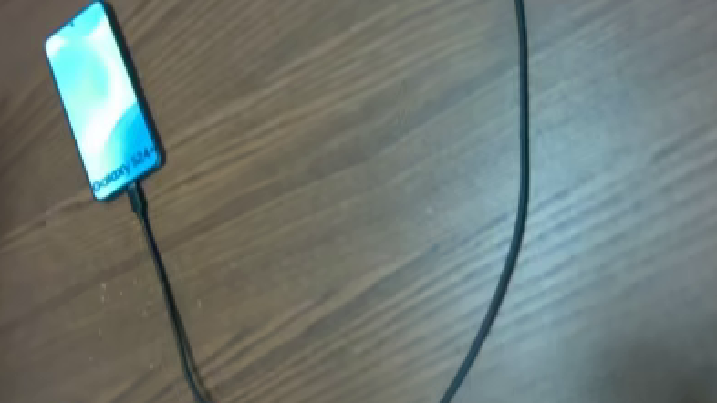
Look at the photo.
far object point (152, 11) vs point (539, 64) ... point (152, 11)
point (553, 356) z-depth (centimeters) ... 34
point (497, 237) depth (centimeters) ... 36
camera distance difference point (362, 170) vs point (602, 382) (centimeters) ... 7
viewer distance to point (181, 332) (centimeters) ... 46
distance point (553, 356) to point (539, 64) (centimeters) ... 18
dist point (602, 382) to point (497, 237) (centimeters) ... 10
